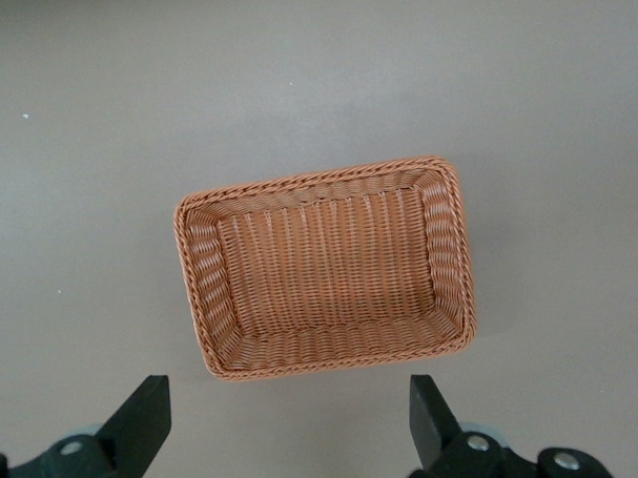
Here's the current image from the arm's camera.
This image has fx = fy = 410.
The side-to-side move that centers the gripper on the basket at pixel (192, 290) is 14.2 cm left.
Measured along the approach axis, the fingertips are short of the basket at pixel (192, 290) by 33.4 cm.
